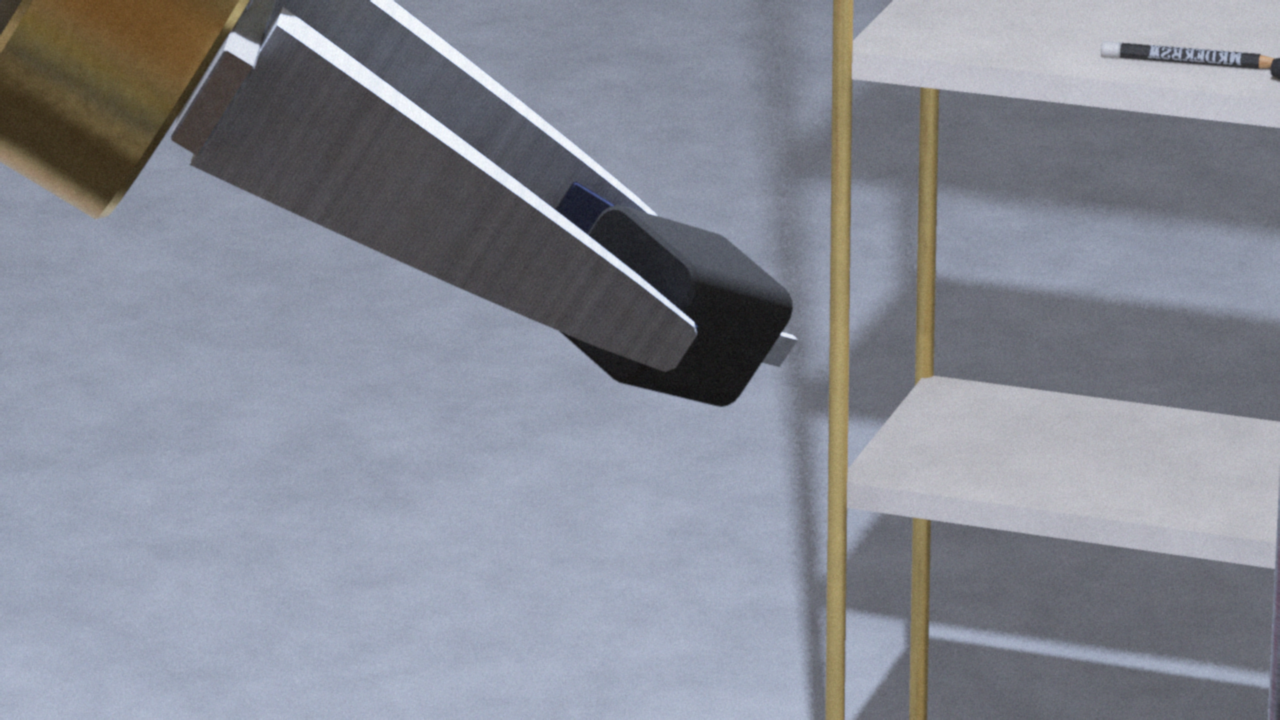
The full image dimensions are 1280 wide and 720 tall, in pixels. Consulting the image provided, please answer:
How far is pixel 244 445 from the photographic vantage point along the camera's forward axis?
11.387 ft

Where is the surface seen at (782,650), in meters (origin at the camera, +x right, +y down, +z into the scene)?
(0.089, 0.181, 3.168)

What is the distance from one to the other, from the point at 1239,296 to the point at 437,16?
35.24 inches

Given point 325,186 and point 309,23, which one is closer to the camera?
point 325,186

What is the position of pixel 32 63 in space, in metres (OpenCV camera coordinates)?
(-0.105, -0.051, 0.877)

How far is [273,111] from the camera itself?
87.7 cm

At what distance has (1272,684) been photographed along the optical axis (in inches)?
51.21

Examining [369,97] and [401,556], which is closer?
[369,97]

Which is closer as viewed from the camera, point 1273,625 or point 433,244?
point 433,244

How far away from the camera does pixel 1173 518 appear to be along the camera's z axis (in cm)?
271.2

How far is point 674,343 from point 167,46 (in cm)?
10.5

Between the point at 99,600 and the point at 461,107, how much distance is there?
91.48 inches

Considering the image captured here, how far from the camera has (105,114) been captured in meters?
0.880

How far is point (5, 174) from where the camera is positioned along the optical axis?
3.969 meters

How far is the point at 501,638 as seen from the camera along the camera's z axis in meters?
3.186

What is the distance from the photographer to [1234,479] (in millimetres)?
2759

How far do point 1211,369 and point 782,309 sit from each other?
2689 millimetres
